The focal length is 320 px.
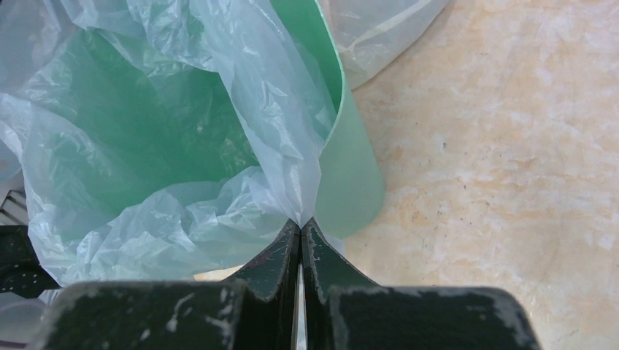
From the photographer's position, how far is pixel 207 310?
0.104ft

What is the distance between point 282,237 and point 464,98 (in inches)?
14.19

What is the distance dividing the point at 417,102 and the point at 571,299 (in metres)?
0.27

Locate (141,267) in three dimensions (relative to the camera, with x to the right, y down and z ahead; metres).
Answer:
(-0.088, 0.047, 0.164)

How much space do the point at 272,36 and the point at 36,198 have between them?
0.17 metres

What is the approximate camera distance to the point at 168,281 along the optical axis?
34 mm

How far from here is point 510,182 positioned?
346mm

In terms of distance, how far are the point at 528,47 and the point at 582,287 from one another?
0.902 feet

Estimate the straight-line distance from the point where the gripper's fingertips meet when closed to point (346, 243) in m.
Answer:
0.25

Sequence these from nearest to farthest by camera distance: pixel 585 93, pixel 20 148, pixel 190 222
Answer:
pixel 190 222
pixel 20 148
pixel 585 93

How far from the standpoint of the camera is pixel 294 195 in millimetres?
135

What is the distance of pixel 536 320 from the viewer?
0.31 meters

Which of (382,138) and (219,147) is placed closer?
(219,147)

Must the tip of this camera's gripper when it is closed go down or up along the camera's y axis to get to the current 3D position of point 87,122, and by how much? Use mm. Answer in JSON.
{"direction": "up", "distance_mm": 62}

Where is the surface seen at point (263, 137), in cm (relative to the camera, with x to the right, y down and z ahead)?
(-2.1, -1.8, 14.5)

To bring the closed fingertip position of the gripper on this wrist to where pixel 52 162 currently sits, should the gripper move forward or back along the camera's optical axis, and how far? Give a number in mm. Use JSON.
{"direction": "forward", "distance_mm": 57}

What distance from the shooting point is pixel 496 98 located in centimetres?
37.4

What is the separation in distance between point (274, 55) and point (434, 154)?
292mm

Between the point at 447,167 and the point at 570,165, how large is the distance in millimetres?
121

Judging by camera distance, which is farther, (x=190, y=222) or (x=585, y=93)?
(x=585, y=93)

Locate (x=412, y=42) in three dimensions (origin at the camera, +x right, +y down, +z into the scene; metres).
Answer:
(0.129, -0.170, 0.396)

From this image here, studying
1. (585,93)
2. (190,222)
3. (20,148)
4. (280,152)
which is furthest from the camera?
(585,93)

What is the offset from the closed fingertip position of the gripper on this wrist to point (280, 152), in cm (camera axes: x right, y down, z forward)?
(-0.9, -3.2, -1.0)

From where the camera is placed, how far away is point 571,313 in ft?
0.98

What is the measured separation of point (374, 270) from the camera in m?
0.37

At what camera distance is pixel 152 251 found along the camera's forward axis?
0.525 ft

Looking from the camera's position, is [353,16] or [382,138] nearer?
[353,16]
